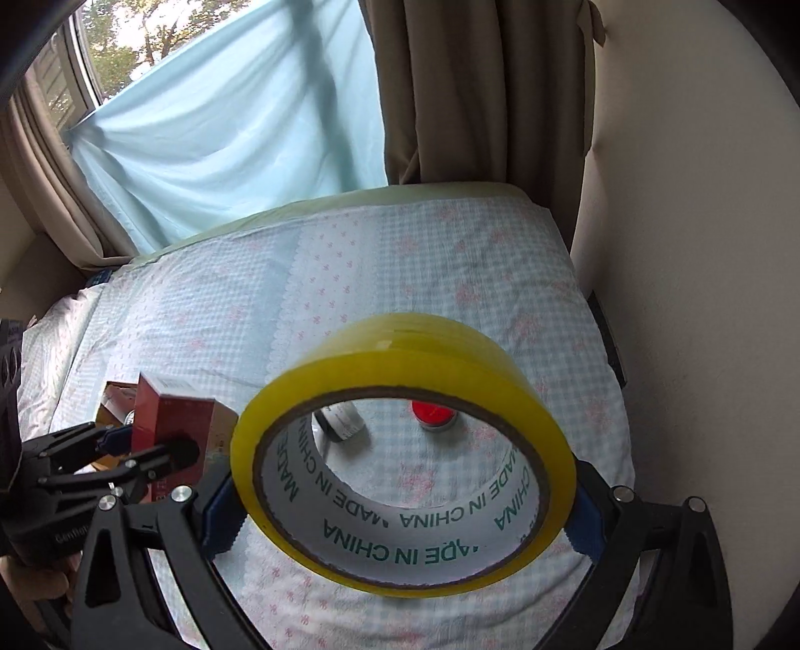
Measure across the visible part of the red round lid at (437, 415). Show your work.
True span ~ 4.6 cm
Edges: (413, 411), (451, 418)
Span in the image = sqrt((451 - 413)**2 + (418 - 411)**2) = 39 px
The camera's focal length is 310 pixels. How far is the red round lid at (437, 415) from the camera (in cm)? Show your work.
Depth = focal length * true span / span in the image = 310 * 4.6 / 39 = 36.6 cm
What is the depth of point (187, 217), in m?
0.935
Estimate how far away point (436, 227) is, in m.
0.562
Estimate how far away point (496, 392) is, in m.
0.061
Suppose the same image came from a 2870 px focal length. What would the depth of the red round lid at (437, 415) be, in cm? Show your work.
Depth = focal length * true span / span in the image = 2870 * 4.6 / 39 = 338.5 cm
